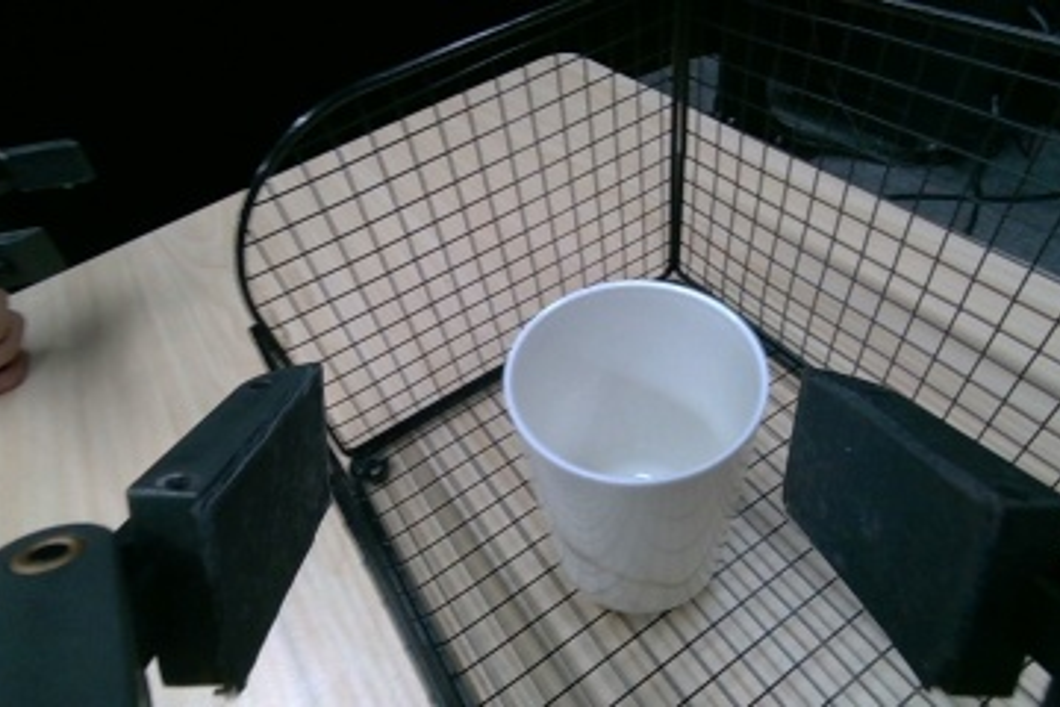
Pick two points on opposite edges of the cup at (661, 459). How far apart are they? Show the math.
True size ≈ 10.9 cm
Edges: (602, 283), (703, 584)
Apparent size = sqrt((703 - 602)^2 + (584 - 283)^2) = 317 px
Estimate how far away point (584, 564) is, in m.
0.21
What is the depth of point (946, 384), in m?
0.28
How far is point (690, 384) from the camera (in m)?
0.22
